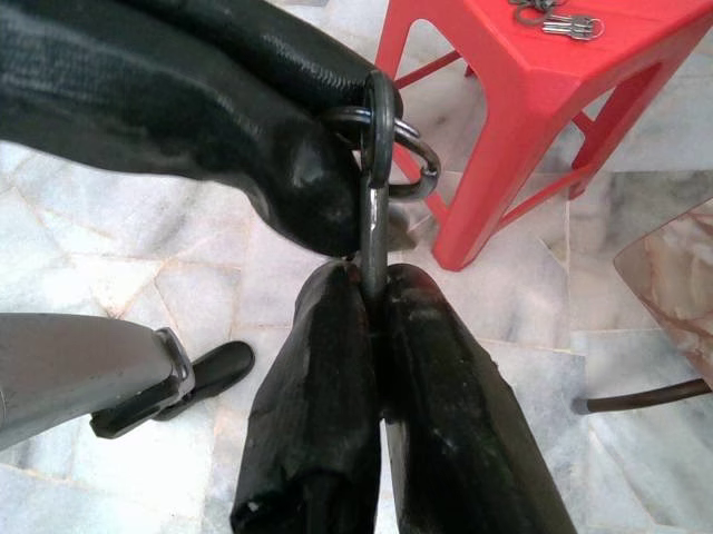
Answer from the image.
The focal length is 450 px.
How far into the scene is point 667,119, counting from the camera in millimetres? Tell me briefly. 952 mm or so.
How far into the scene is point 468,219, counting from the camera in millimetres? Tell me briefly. 692 mm or so.
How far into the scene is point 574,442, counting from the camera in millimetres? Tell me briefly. 755 mm or so.
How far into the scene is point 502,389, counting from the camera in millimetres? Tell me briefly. 65 mm or so.
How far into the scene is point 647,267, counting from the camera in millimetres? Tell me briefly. 554 mm or so.
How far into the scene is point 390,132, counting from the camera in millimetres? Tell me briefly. 72 mm or so.
